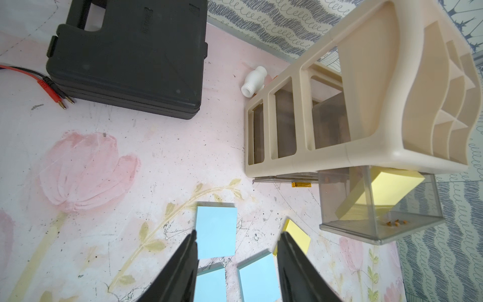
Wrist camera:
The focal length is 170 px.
For the gripper to line up with the black case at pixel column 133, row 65, what vertical move in the gripper frame is needed?
Answer: Around 7.6 centimetres up, I think.
For the gripper to line up with the white valve, what vertical move in the gripper frame is needed?
Answer: Around 3.2 centimetres up, I think.
How far in front of the tool tip does the black case sit along the tool axis, ignoring sideways offset?
Answer: About 19.7 centimetres along the axis.
Please tell me the depth of the white valve as seen from the camera.
Answer: It's roughly 37.8 centimetres from the lens.
